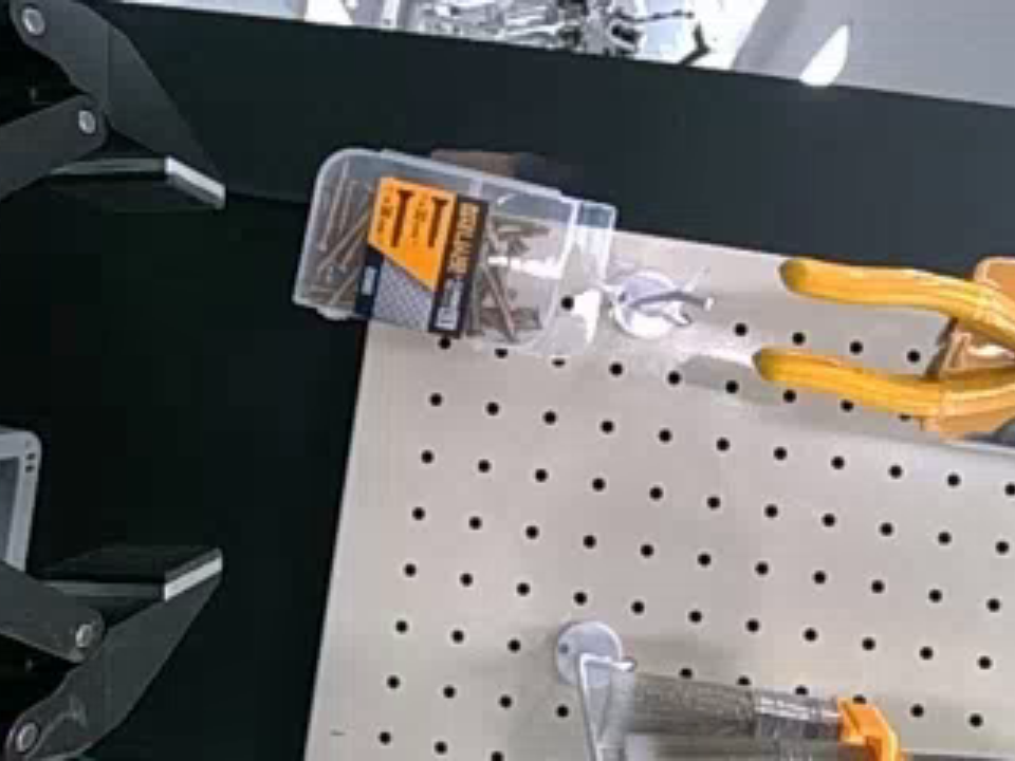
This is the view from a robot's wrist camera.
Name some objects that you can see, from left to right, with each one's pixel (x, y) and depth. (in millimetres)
- metal pegboard hook: [588, 654], 341 mm
- metal pegboard hook: [645, 302], 346 mm

